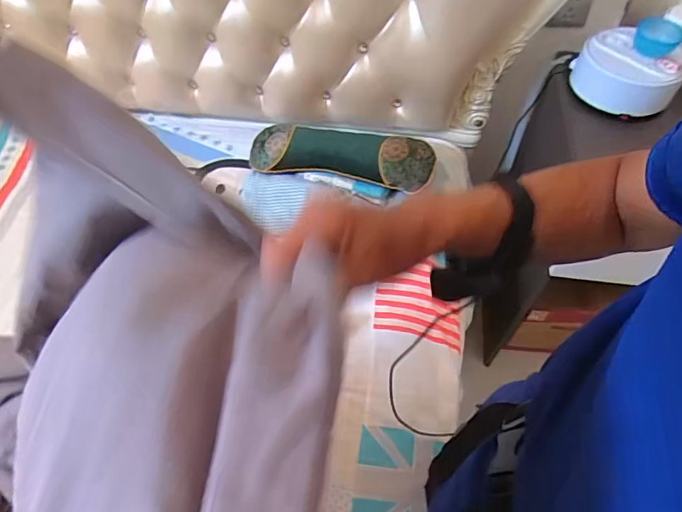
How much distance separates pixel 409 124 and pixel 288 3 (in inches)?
16.83

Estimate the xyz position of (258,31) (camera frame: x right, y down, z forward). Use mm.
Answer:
(-190, -518, 1058)

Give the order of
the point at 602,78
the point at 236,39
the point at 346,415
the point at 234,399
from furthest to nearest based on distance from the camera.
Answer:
the point at 236,39 > the point at 602,78 > the point at 346,415 > the point at 234,399

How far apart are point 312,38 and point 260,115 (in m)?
0.276

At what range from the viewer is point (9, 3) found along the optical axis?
3.425 feet

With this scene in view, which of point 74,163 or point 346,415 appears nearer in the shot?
point 74,163

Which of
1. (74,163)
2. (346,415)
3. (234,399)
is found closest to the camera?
(234,399)

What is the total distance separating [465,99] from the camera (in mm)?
1152

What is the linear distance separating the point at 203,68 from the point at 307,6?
299 millimetres

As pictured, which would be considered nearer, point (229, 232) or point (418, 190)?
point (229, 232)

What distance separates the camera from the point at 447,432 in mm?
833

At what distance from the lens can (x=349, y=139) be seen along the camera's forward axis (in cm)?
109.5

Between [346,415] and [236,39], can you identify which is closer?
[346,415]

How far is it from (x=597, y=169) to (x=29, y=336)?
53.5 centimetres

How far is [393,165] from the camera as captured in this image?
1040mm

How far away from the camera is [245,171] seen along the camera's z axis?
1.183 metres

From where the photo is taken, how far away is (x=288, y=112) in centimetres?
123.7

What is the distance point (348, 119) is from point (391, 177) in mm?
310

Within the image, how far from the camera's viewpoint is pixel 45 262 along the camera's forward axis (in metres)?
0.375

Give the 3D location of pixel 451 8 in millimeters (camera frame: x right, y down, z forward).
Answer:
(244, -545, 1017)

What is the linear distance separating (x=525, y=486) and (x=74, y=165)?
1.268 feet

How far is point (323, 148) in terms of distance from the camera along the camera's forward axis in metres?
1.096

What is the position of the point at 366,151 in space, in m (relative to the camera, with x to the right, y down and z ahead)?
(0.062, -0.247, 1.087)
